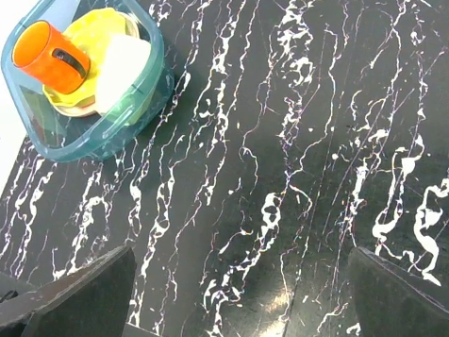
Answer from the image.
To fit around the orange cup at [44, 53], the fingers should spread 8.0cm.
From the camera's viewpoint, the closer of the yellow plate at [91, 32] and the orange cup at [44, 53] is the orange cup.
